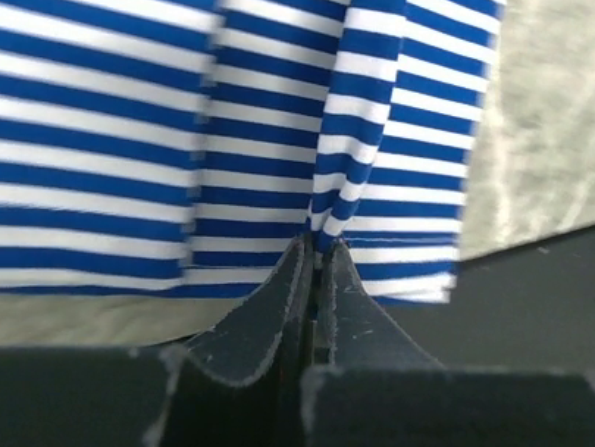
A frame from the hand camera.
Q1. More than 8 cm between the camera and point 382,65?
(A) Yes
(B) No
A1. A

Q2. What's the camera depth reading for point 520,300?
(A) 49.3 cm
(B) 25.6 cm
(C) 13.3 cm
(D) 95.0 cm
A2. B

Q3. Which is closest to the camera between point 288,344 and point 143,37?
(A) point 288,344
(B) point 143,37
A3. A

Q4. Please tell me whether point 453,161 or point 304,255 is farther from the camera.
(A) point 453,161
(B) point 304,255
A4. A

Q5. Point 366,312 — depth?
(A) 4.5 cm
(B) 9.6 cm
A5. B

Q6. Kindly provide the distance between point 143,37 and point 382,65.
(A) 13.3 cm
(B) 1.3 cm
(C) 6.1 cm
(D) 2.8 cm
A6. C

